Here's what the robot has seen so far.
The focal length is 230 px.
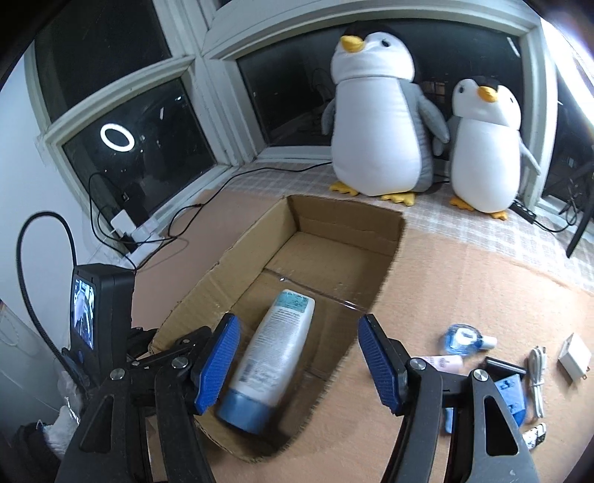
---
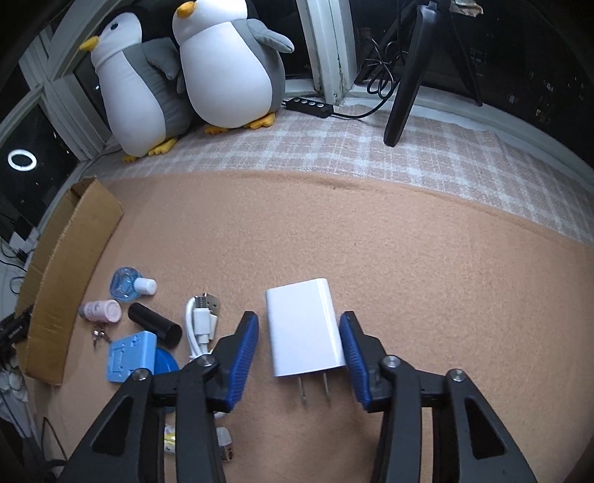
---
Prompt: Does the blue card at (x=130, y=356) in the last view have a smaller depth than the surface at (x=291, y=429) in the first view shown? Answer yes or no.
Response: Yes.

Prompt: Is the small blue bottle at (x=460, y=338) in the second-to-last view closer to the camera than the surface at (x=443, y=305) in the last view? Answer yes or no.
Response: No.

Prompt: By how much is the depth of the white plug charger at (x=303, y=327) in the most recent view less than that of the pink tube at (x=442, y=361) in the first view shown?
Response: 4.7 cm.

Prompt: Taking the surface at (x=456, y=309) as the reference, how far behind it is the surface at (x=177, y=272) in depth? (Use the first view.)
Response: 16.3 cm.

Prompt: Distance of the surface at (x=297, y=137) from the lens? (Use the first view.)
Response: 56.4 cm.

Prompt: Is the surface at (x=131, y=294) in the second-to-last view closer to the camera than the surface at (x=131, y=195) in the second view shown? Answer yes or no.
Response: Yes.

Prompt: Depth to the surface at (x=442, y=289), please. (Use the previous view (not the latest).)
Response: 21.9 cm.

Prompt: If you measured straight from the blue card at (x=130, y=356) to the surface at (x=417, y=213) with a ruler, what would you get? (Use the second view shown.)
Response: 23.4 cm.

